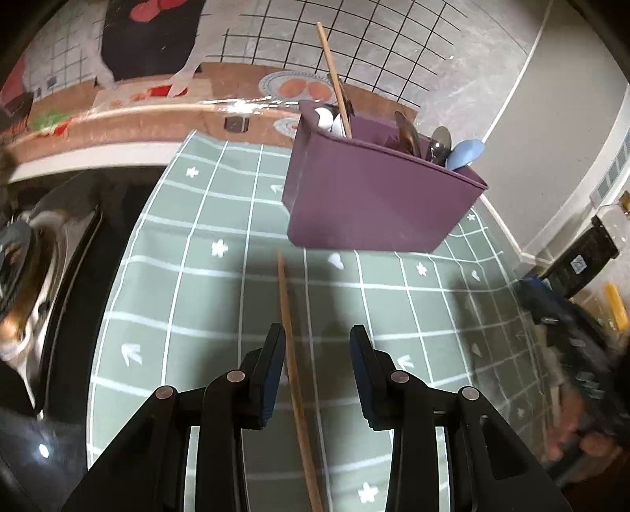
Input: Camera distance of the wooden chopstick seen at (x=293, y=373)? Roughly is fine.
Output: The wooden chopstick seen at (x=293, y=373) sits about 15 cm away.
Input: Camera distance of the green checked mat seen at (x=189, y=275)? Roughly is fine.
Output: The green checked mat seen at (x=189, y=275) sits about 16 cm away.
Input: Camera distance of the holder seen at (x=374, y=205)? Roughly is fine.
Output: The holder seen at (x=374, y=205) sits about 18 cm away.
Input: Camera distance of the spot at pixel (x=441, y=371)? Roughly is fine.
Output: The spot at pixel (x=441, y=371) sits about 18 cm away.
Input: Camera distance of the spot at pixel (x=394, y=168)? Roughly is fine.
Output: The spot at pixel (x=394, y=168) sits about 16 cm away.
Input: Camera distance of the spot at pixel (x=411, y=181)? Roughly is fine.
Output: The spot at pixel (x=411, y=181) sits about 17 cm away.
